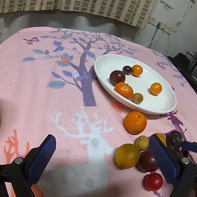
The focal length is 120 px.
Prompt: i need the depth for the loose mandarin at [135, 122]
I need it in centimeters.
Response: Close to 20.6 cm.

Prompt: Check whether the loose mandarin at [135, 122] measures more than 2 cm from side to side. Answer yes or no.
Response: Yes

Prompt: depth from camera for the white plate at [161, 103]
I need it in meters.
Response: Looks like 0.312 m.

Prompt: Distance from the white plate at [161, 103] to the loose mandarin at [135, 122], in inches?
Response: Just about 6.2 in.

